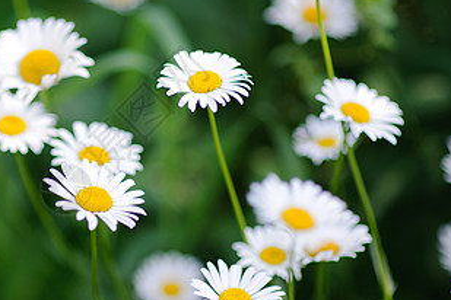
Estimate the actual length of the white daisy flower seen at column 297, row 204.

2 inches.

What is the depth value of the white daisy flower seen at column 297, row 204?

17 inches.

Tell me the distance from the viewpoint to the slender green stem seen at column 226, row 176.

16 inches.

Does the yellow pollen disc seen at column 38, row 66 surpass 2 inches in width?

Nope.

